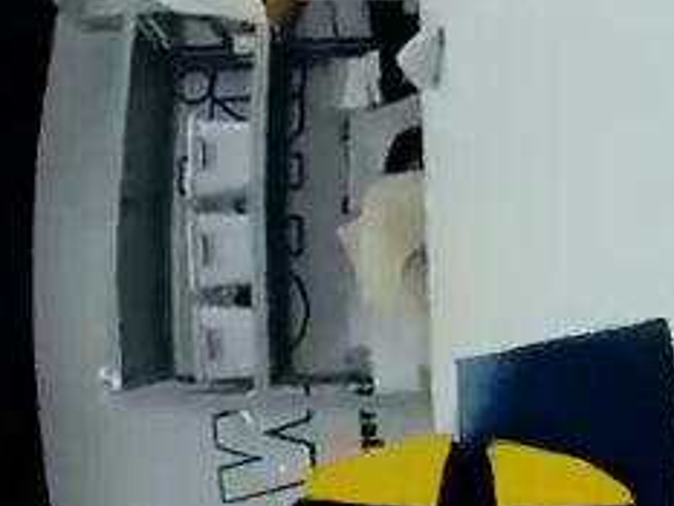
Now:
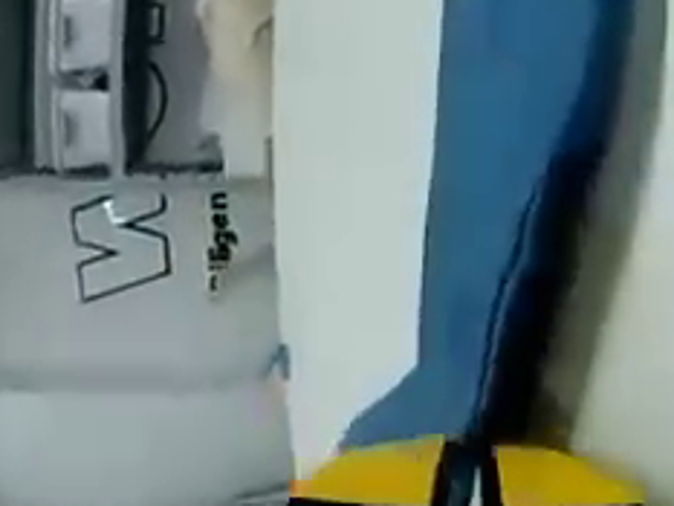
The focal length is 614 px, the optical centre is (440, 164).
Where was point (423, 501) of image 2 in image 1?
on the gripper
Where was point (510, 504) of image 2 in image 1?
on the gripper
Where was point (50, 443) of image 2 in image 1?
out of view
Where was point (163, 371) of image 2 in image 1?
out of view
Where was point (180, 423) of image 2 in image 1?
out of view
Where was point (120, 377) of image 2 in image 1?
out of view
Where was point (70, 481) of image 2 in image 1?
out of view
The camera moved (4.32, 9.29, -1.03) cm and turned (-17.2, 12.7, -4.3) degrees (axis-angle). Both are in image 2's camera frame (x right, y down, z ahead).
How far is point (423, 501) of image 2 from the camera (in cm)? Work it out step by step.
Same point in image 1: it moves with the camera, so can't triangulate
Estimated depth ≈ 8.5 cm
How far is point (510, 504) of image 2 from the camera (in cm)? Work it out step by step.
Same point in image 1: it moves with the camera, so can't triangulate
Estimated depth ≈ 8.4 cm
